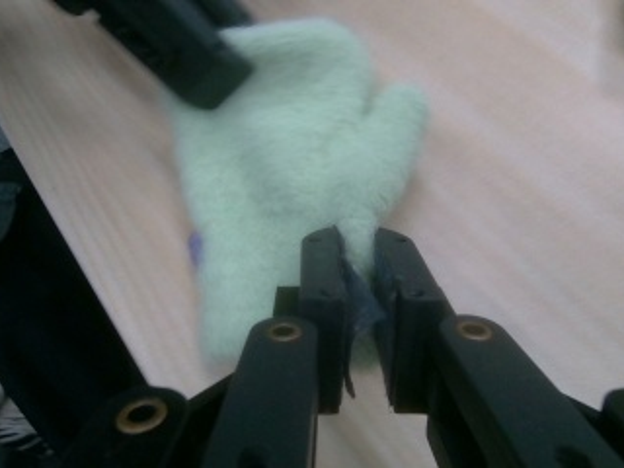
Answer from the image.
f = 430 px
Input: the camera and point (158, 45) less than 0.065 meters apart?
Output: No.
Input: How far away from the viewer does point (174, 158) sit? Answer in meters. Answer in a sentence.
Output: The depth of point (174, 158) is 0.161 meters.
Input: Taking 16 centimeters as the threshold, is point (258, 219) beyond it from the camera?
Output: No.
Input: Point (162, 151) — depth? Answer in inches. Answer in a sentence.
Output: Relative to the camera, point (162, 151) sits at a depth of 6.4 inches.
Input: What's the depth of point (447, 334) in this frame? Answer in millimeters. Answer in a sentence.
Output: Along the camera's viewing axis, point (447, 334) is 67 millimeters out.
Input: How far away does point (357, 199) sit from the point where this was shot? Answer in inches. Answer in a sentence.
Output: The camera sees point (357, 199) at a depth of 3.9 inches.
